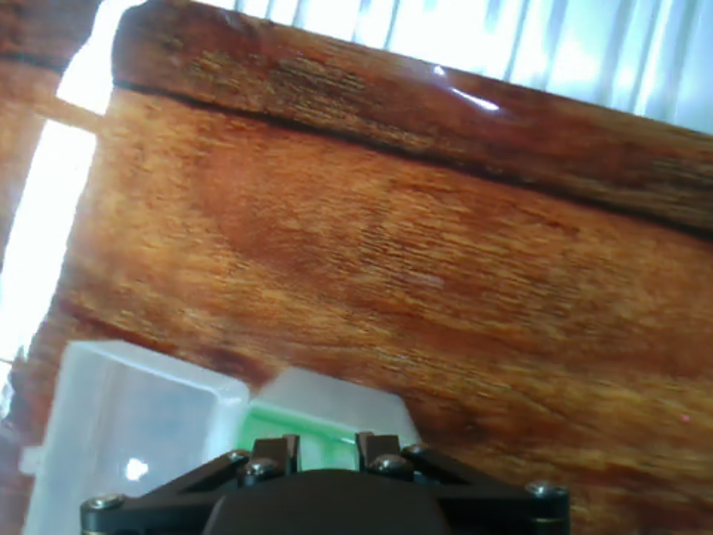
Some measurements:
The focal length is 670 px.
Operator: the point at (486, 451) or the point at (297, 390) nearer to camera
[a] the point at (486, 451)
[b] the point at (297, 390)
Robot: [b] the point at (297, 390)
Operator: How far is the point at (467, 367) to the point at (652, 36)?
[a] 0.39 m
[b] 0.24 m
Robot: [b] 0.24 m
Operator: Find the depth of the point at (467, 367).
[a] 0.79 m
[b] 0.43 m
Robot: [b] 0.43 m
